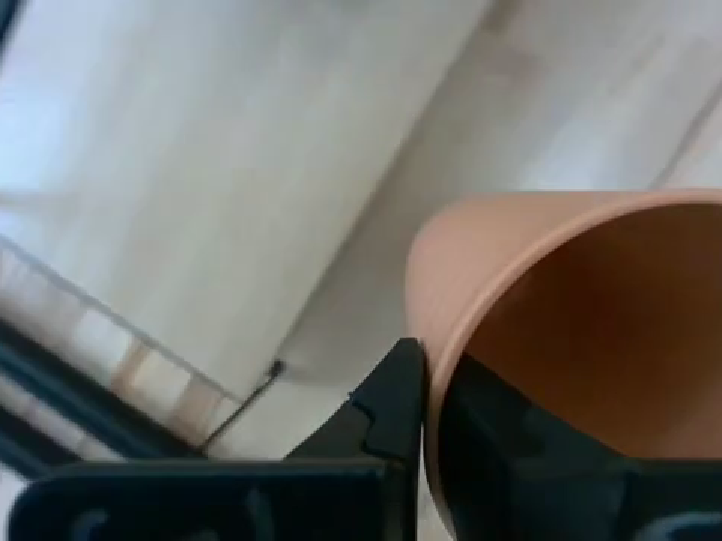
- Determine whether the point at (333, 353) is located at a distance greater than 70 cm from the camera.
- No
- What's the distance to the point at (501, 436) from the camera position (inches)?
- The camera is 2.5 in from the point at (501, 436).
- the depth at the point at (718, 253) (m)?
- The point at (718, 253) sits about 0.111 m away.
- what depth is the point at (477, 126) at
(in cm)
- It's roughly 26.5 cm from the lens.
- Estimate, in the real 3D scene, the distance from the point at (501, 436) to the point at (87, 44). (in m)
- I get 0.280 m.
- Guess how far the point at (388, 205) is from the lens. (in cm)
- Somewhere near 27.3 cm.
